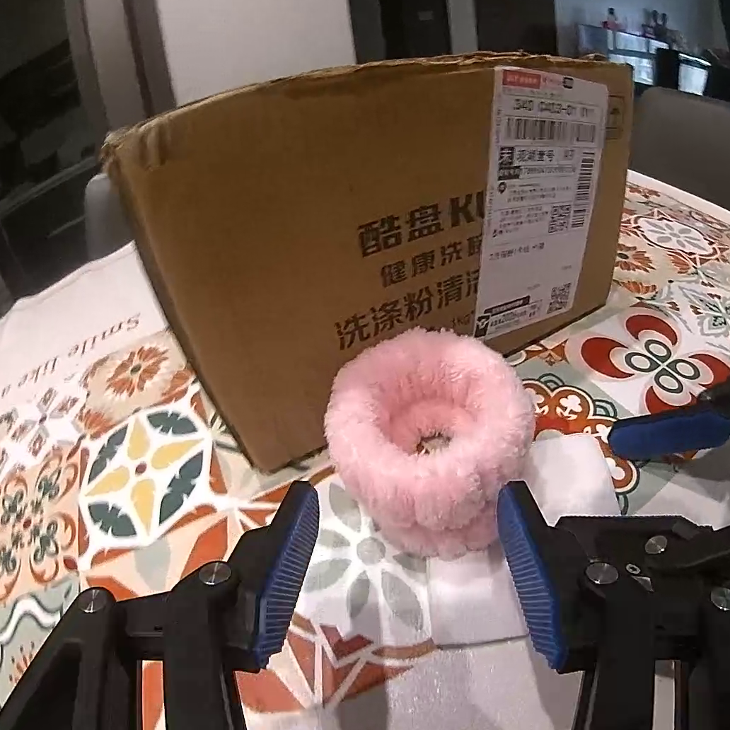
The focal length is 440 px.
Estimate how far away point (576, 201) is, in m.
0.18
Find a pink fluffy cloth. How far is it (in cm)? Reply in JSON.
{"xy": [431, 421], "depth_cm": 17.1}
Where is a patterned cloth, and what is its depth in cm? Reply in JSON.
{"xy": [120, 482], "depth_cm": 18.8}
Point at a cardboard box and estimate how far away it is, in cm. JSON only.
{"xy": [273, 201], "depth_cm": 11.6}
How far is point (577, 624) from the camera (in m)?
0.07
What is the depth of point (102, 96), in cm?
92.9
